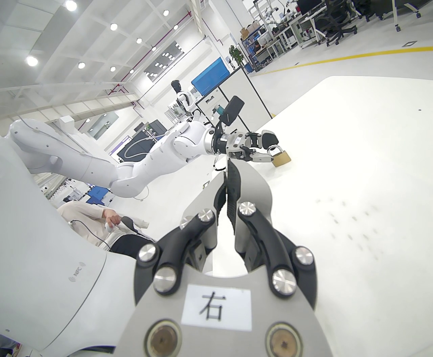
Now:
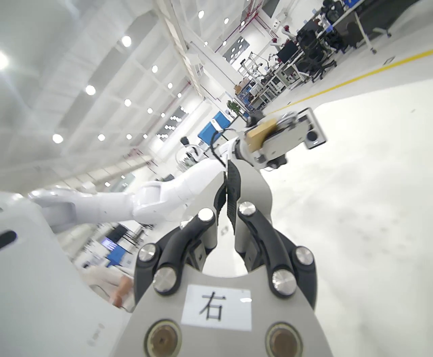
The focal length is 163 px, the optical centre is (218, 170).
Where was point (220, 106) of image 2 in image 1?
[221, 51]
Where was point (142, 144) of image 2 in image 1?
[127, 80]
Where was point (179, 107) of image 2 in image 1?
[173, 42]
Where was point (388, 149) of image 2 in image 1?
[382, 143]
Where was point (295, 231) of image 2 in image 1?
[273, 202]
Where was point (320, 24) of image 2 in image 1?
out of view
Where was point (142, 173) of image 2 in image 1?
[127, 114]
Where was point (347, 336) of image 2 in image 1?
hidden
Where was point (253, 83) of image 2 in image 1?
[263, 30]
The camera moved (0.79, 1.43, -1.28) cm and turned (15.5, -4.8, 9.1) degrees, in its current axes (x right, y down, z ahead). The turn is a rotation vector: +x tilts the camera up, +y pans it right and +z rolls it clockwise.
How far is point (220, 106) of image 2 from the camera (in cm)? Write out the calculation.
In image 1: (221, 51)
Lens distortion: small
Without the rotation = (221, 51) rotated by (-15.5, 4.8, -9.1) degrees = (220, 108)
Shift in y = 108 - 106 = 2 px, too small to triangulate
Depth by eye ≈ 642.3 cm
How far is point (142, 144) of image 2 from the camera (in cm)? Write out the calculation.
In image 1: (127, 80)
Lens distortion: too large to triangulate
Depth by eye ≈ 667.9 cm
